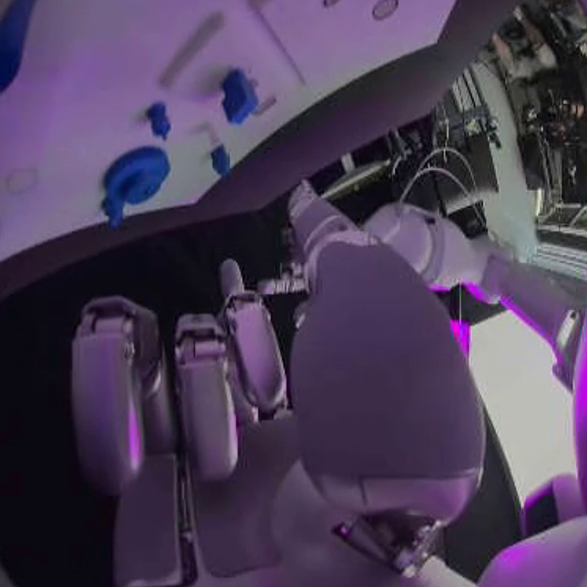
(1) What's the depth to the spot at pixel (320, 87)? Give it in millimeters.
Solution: The camera is 182 millimeters from the spot at pixel (320, 87).
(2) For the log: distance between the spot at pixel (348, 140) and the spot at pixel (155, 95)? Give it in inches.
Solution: About 17.7 inches apart.
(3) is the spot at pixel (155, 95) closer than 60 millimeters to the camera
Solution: no
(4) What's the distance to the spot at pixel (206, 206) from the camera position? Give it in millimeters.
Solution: Close to 405 millimeters.
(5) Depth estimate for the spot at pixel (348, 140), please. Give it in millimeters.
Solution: The depth is 441 millimeters.
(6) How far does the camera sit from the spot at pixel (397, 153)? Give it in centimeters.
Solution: Approximately 111.2 centimeters.
